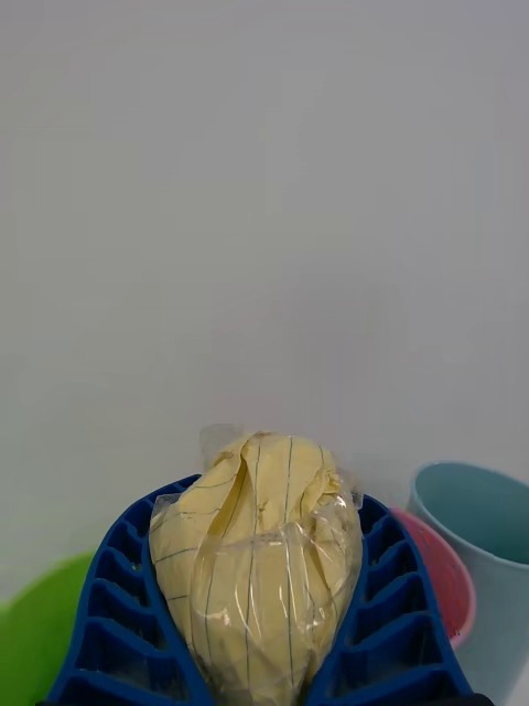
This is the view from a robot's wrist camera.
The green bin at <33, 634>: less than 0.4 metres from camera?
yes
Please compute the straight-line distance between the pink bin at <451, 590> and the green bin at <33, 634>. Use m.
about 0.312 metres
If you measured from the camera, would the surface at <170, 410> or the surface at <17, 393> be closer?
the surface at <17, 393>
So how far away from us is the pink bin at <451, 590> in this picture? Use m.
about 0.350 metres
Along the viewing direction, how far away is the surface at <317, 156>? Use m.
about 0.377 metres
What's the camera depth reading for the surface at <116, 314>? Use m.
about 0.344 metres
Please give distance of the surface at <44, 453> from the surface at <170, 410>. Use m.
about 0.107 metres
